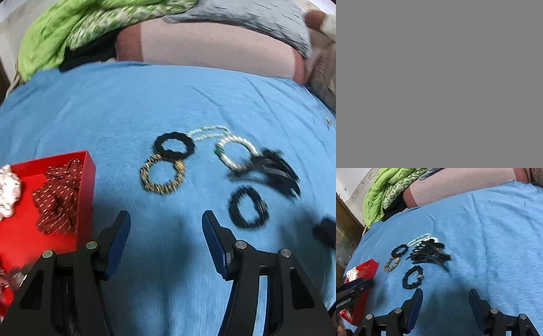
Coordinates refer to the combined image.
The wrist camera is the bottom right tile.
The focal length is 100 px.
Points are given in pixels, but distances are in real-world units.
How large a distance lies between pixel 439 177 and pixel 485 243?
501mm

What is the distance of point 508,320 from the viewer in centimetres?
5.5

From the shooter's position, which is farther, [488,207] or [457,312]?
[488,207]

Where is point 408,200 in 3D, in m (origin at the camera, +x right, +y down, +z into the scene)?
(-0.208, -0.349, 0.607)

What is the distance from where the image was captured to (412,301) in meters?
0.09

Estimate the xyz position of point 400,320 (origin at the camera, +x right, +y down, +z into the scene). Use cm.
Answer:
(-3.1, 5.2, 6.3)

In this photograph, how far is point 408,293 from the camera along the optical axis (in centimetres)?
19.2

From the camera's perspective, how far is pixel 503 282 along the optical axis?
0.13 meters

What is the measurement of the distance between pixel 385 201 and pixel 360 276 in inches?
24.14

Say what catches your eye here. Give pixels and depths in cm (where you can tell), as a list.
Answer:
- black hair tie (412, 277)
- tray (368, 268): 28.6 cm

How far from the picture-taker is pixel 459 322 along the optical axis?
119 millimetres

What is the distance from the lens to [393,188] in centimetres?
57.5

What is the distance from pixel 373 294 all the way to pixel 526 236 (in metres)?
0.41

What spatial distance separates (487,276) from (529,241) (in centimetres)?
11.8

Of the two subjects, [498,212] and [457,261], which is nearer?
[457,261]

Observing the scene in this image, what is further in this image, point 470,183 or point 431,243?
point 470,183

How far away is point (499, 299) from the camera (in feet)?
0.38

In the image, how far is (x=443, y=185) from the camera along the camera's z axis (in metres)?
0.49
